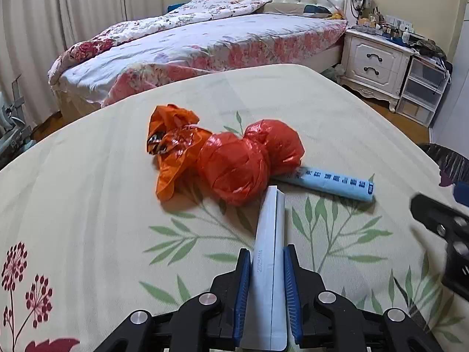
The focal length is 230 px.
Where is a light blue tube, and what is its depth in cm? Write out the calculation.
Pixel: (334, 184)
Edges: (289, 173), (373, 193)
Size in the image = √((373 - 289)² + (193 - 173)²) = 86 px
Actual size ≈ 6.2 cm
Depth = focal length × actual size / size in the image = 230 × 6.2 / 86 = 16.6 cm
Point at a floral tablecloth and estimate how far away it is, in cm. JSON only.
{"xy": [78, 210], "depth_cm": 14.7}
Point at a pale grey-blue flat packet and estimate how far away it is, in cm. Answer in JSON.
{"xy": [270, 239], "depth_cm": 12.1}
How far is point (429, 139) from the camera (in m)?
1.35
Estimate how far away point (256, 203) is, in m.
0.15
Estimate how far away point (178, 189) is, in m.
0.16
